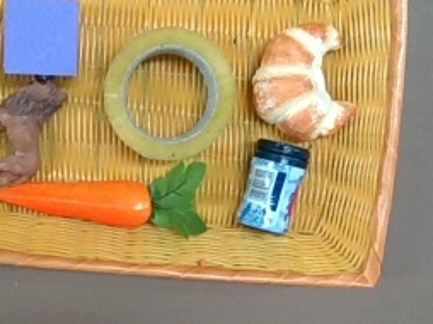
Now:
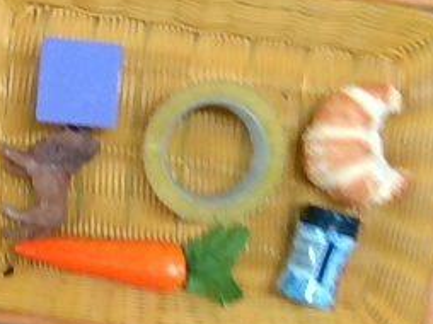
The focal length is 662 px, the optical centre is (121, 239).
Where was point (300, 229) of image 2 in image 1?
[255, 163]
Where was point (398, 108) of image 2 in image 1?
[336, 45]
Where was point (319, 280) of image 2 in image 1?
[274, 209]
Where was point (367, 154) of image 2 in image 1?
[310, 89]
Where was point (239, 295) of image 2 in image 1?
[202, 228]
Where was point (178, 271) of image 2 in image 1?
[144, 208]
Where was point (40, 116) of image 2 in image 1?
[8, 70]
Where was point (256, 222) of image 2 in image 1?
[215, 160]
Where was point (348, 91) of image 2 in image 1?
[290, 32]
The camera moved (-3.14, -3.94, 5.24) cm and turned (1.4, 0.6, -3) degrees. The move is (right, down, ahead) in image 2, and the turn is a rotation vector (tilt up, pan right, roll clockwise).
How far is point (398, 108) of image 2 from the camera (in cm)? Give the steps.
In image 1: (336, 45)
Lens distortion: small
With the camera's turn undone = (336, 45) rotated by (-1.4, -0.6, 3) degrees = (336, 74)
Disparity in x = 336 - 398 = -62 px
Pixels from centre = 336 - 121 = 215 px
Depth = (focal length × move right - pixels from centre × move ahead) / disparity = (662 × (-3.14) - 215 × 5.24) / (-62) = (-2078.68 - 1126.6) / (-62) = -3205.28 / (-62) = 51.7 cm
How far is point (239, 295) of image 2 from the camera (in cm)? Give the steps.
In image 1: (202, 228)
Lens distortion: small
With the camera's turn undone = (202, 228) rotated by (-1.4, -0.6, 3) degrees = (195, 248)
Disparity in y = 248 - 295 = -47 px
Pixels from centre = 248 - 239 = 9 px
Depth = (focal length × move down - pixels from centre × move ahead) / disparity = (662 × (-3.94) - 9 × 5.24) / (-47) = (-2608.28 - 47.16) / (-47) = -2655.44 / (-47) = 56.5 cm
